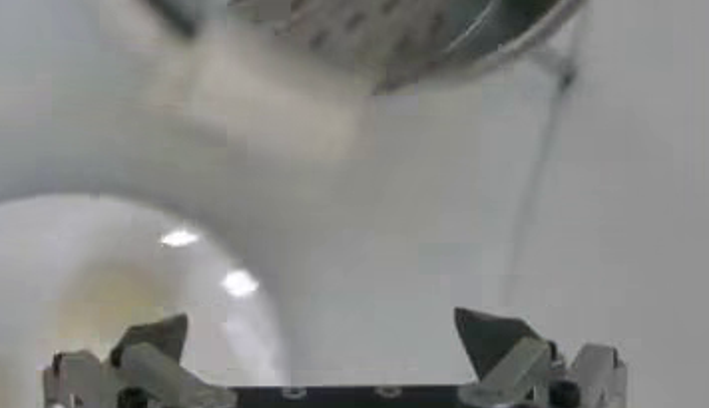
Can you see whether point (44,64) or point (361,325) is farther from the camera?
A: point (44,64) B: point (361,325)
Answer: B
Checking: how far is point (662,233) from point (66,8)?
A: 9.3 inches B: 5.9 inches C: 23.0 inches D: 14.6 inches
Answer: C
distance camera point (222,357)
A: 18.6 inches B: 52.8 inches C: 26.4 inches D: 37.3 inches
Answer: A
